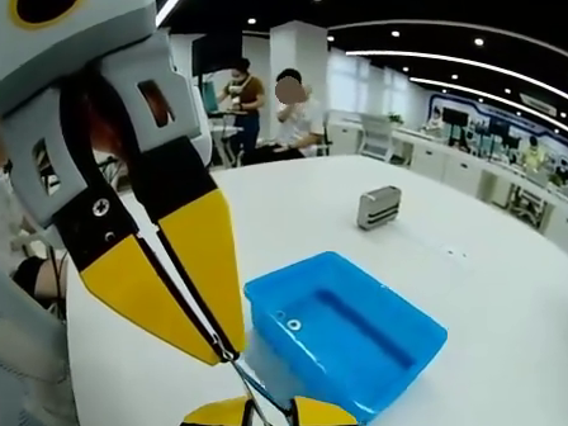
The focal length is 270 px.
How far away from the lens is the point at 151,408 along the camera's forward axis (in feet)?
0.53

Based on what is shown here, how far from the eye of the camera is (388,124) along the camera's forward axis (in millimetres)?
2663

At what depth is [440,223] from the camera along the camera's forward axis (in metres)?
0.56

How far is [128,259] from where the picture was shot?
7.6 centimetres

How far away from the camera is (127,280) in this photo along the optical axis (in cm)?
7.4

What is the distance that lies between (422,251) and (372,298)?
23.1cm

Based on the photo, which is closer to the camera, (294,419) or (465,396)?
(294,419)

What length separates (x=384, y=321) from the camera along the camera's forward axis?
0.828 ft

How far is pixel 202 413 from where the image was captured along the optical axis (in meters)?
0.07

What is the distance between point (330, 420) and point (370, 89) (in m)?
5.98

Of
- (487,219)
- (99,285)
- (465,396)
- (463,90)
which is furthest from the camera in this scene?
(463,90)

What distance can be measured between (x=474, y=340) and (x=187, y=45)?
4.45m

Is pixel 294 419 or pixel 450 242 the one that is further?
pixel 450 242

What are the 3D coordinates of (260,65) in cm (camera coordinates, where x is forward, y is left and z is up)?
(403.5, 34.8, 253.1)

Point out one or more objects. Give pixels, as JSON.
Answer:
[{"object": "blue rectangular plastic container", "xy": [383, 389]}]

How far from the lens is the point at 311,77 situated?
11.481ft

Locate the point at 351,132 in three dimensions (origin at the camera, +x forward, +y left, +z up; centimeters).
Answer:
(305.5, -80.7, 98.7)

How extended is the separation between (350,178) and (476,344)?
2.117ft
